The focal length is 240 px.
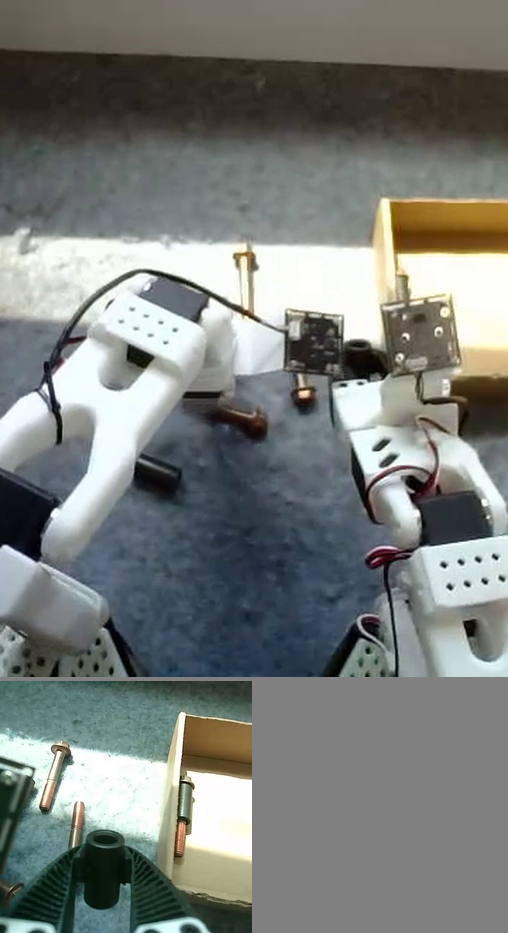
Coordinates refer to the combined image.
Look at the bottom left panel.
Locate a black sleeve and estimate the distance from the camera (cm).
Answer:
[103, 875], 11.0 cm

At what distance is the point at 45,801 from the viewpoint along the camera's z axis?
208 millimetres

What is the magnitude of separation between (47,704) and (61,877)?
252mm

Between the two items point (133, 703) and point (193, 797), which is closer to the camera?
point (193, 797)

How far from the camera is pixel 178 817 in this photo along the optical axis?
0.197m

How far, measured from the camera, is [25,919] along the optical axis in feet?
0.246

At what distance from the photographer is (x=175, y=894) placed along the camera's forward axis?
0.089 meters

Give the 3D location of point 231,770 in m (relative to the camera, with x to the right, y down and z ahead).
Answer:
(0.106, -0.037, 0.244)

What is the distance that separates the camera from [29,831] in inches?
7.90

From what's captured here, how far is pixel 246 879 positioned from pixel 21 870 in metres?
0.177

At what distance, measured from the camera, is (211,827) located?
8.31 inches

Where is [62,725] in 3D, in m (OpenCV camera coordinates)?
(-0.073, -0.093, 0.268)

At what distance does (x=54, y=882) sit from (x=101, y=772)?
158 millimetres

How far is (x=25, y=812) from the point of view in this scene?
0.687ft

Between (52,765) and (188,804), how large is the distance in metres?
0.130

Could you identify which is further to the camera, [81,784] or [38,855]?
[81,784]

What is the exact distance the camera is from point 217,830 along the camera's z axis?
0.688 feet

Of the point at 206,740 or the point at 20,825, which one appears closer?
the point at 20,825

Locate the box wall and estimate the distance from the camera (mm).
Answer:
(175, 786), 169 mm
